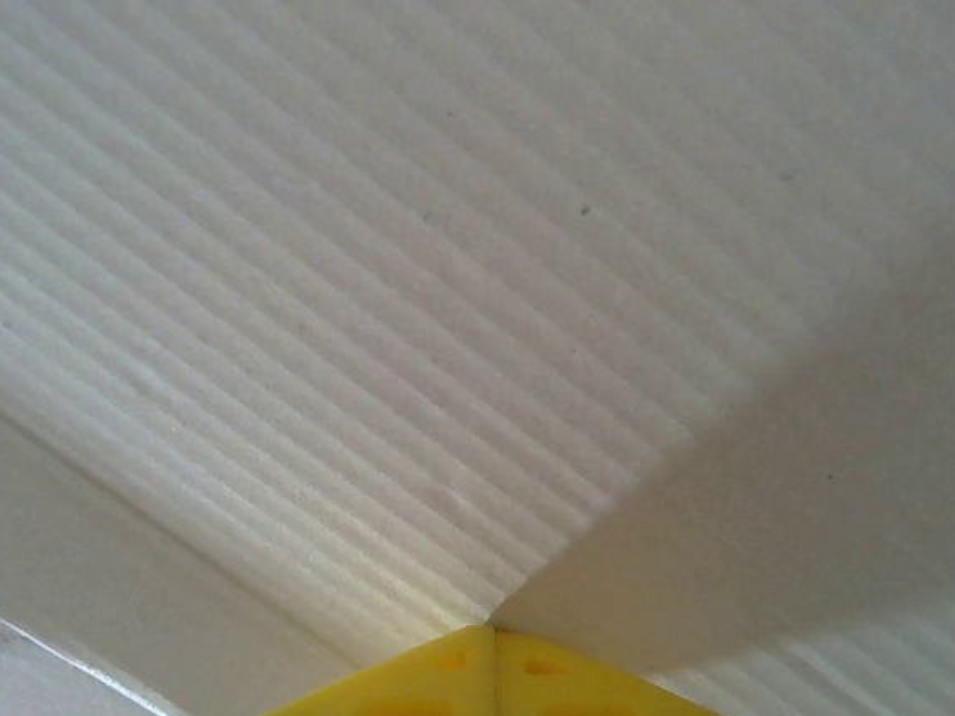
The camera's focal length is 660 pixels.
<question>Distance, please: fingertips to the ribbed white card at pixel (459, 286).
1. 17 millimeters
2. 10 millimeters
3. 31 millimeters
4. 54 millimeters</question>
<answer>4. 54 millimeters</answer>
